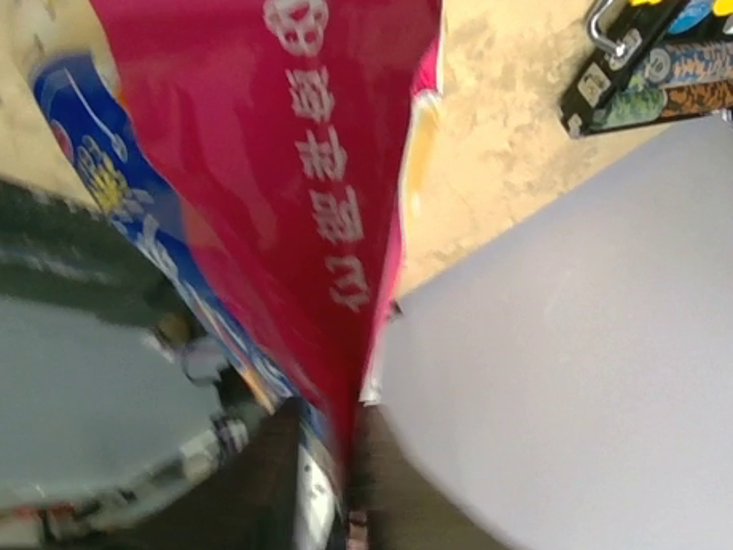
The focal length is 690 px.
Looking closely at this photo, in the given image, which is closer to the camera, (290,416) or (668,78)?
(290,416)

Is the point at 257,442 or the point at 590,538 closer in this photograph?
the point at 257,442

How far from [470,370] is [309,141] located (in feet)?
2.483

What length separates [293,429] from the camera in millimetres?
120

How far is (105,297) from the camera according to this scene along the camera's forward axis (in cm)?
59.1

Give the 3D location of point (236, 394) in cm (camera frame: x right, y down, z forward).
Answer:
(-11.6, 10.7, 61.1)

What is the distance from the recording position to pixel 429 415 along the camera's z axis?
87.9 cm

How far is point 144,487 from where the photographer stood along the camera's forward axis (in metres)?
1.171

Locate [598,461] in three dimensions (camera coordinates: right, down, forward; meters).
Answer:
(0.265, 0.213, 0.774)

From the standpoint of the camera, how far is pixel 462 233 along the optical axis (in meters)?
0.806

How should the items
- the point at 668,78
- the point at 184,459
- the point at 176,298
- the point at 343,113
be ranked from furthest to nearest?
the point at 184,459
the point at 176,298
the point at 668,78
the point at 343,113

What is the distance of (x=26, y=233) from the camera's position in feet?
1.582

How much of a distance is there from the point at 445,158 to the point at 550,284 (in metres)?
0.277

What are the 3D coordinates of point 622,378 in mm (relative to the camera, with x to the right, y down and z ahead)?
(293, 119, 779)

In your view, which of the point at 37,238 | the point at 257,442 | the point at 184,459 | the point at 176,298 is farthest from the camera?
the point at 184,459

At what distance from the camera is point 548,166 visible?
2.445ft

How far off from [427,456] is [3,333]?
51.7cm

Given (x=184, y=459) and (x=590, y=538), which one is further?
(x=184, y=459)

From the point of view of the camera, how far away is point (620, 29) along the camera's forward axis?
54.6 cm

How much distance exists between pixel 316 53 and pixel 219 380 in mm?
530

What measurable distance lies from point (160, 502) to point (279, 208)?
131.2 centimetres

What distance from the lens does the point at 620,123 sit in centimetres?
62.4
